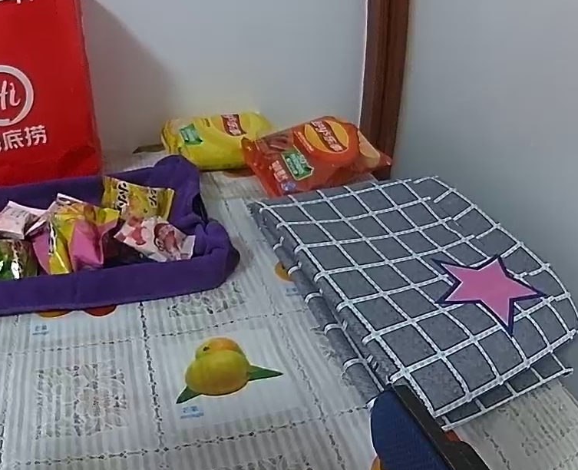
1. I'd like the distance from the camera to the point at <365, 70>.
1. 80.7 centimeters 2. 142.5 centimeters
1.
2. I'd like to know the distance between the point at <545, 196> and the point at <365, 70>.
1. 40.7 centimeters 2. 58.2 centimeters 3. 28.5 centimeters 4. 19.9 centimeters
1.
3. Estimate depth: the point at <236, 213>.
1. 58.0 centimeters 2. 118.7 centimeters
1.
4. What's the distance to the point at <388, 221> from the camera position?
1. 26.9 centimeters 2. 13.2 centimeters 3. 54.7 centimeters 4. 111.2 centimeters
3.
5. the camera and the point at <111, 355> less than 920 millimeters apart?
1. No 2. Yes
2.
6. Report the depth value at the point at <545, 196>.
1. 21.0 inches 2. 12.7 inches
1.
